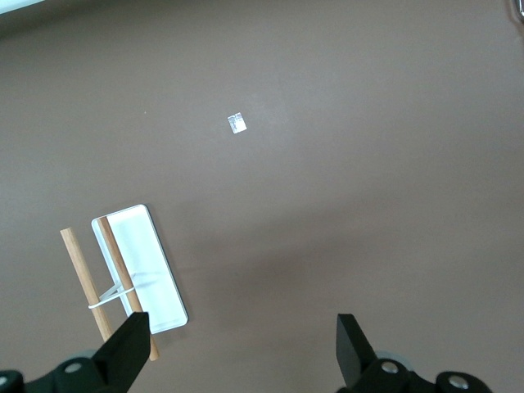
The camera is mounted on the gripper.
[request] Sideways distance, fingertips to the small pale scrap at <237, 123>? No need to be exact.
[reply] 4 cm left
[request] Determine, in the wrist camera frame, whether the TCP must shift up or down to point straight at the small pale scrap at <237, 123>.
[reply] up
[request] How far must you still advance to be level with the small pale scrap at <237, 123>? No need to be exact.
[reply] ~40 cm
